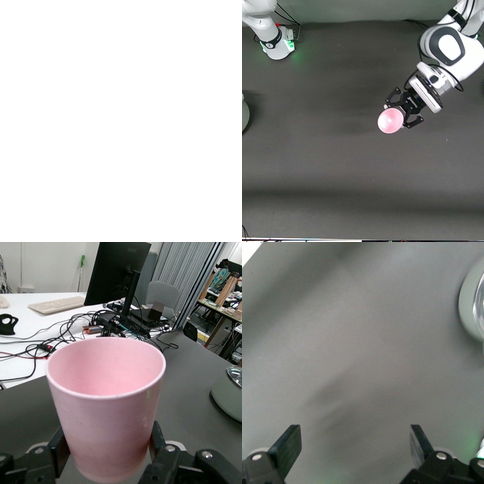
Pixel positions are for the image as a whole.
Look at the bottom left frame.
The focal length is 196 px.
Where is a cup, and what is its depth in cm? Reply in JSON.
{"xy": [107, 398], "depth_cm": 8.8}
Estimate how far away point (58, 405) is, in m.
0.103
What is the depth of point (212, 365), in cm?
113.6
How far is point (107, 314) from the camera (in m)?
1.146
